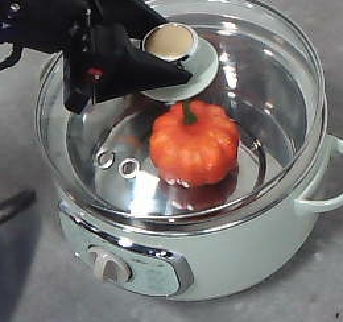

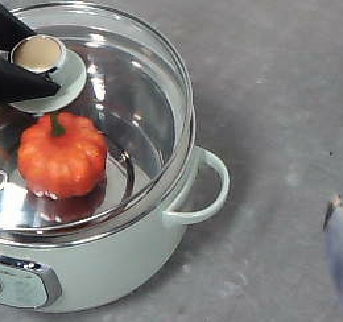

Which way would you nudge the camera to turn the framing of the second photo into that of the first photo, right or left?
left
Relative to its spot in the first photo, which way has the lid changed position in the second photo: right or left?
left
